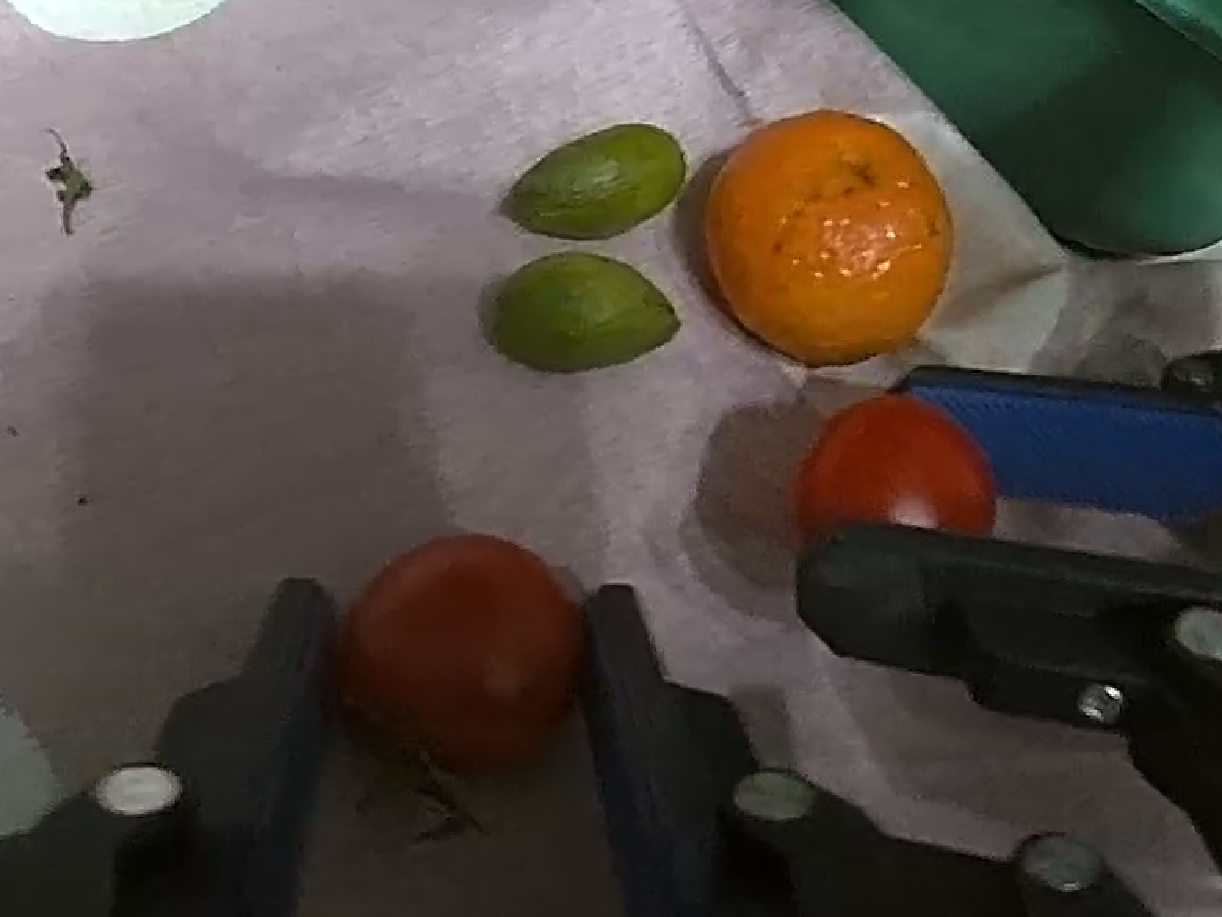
(1) Do you know how wide the dark red tomato located at (466, 637) is, in cm?
Solution: 2.8 cm.
(2) Estimate depth: the orange fruit located at (823, 212). In cm, please.
Solution: 14.2 cm.
